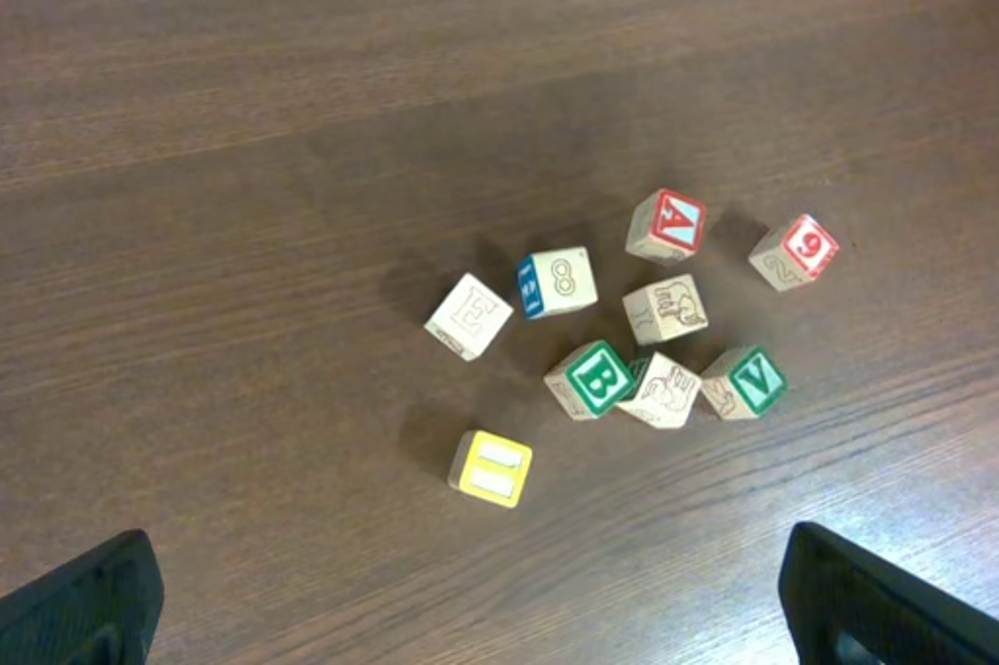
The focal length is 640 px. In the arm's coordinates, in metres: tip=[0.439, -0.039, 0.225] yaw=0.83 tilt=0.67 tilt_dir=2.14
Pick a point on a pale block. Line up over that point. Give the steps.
Pale block: at (466, 323)
Where the gripper would land: (378, 489)
Error right in the image ≈ 0.039 m
Error up in the image ≈ 0.082 m
Image right, in the arm's axes = (cos(yaw), sin(yaw)) = (cos(0.83), sin(0.83)) = (0.675, 0.738)
Image up, in the arm's axes = (-sin(yaw), cos(yaw)) = (-0.738, 0.675)
Move = error right * image right + error up * image up = 0.039 * (0.675, 0.738) + 0.082 * (-0.738, 0.675) = (-0.034, 0.084) m
New position = tip + move = (0.439, -0.039) + (-0.034, 0.084) = (0.405, 0.045) m
Length of the move = sqrt((-0.034)^2 + 0.084^2) = 0.091 m
Lined up to begin with (within 0.02 m)? 0.091 >= 0.02, so no
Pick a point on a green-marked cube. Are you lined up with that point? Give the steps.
Green-marked cube: at (587, 382)
Where the gripper would land: (378, 489)
Error right in the image ≈ 0.102 m
Error up in the image ≈ 0.054 m
Image right, in the arm's axes = (cos(yaw), sin(yaw)) = (cos(0.83), sin(0.83)) = (0.675, 0.738)
Image up, in the arm's axes = (-sin(yaw), cos(yaw)) = (-0.738, 0.675)
Move = error right * image right + error up * image up = 0.102 * (0.675, 0.738) + 0.054 * (-0.738, 0.675) = (0.029, 0.112) m
New position = tip + move = (0.439, -0.039) + (0.029, 0.112) = (0.468, 0.073) m
Length of the move = sqrt(0.029^2 + 0.112^2) = 0.116 m
Lined up (within 0.02 m)? 0.116 >= 0.02, so no
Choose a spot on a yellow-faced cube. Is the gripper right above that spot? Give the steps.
Yellow-faced cube: at (487, 474)
Where the gripper would land: (378, 489)
Error right in the image ≈ 0.051 m
Error up in the image ≈ 0.008 m
Image right, in the arm's axes = (cos(yaw), sin(yaw)) = (cos(0.83), sin(0.83)) = (0.675, 0.738)
Image up, in the arm's axes = (-sin(yaw), cos(yaw)) = (-0.738, 0.675)
Move = error right * image right + error up * image up = 0.051 * (0.675, 0.738) + 0.008 * (-0.738, 0.675) = (0.029, 0.043) m
New position = tip + move = (0.439, -0.039) + (0.029, 0.043) = (0.468, 0.004) m
Length of the move = sqrt(0.029^2 + 0.043^2) = 0.052 m
Lined up (within 0.02 m)? 0.052 >= 0.02, so no
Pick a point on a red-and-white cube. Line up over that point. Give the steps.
Red-and-white cube: at (792, 255)
Where the gripper would land: (378, 489)
Error right in the image ≈ 0.232 m
Error up in the image ≈ 0.133 m
Image right, in the arm's axes = (cos(yaw), sin(yaw)) = (cos(0.83), sin(0.83)) = (0.675, 0.738)
Image up, in the arm's axes = (-sin(yaw), cos(yaw)) = (-0.738, 0.675)
Move = error right * image right + error up * image up = 0.232 * (0.675, 0.738) + 0.133 * (-0.738, 0.675) = (0.058, 0.261) m
New position = tip + move = (0.439, -0.039) + (0.058, 0.261) = (0.497, 0.222) m
Length of the move = sqrt(0.058^2 + 0.261^2) = 0.267 m
Lined up to begin with (within 0.02 m)? 0.267 >= 0.02, so no
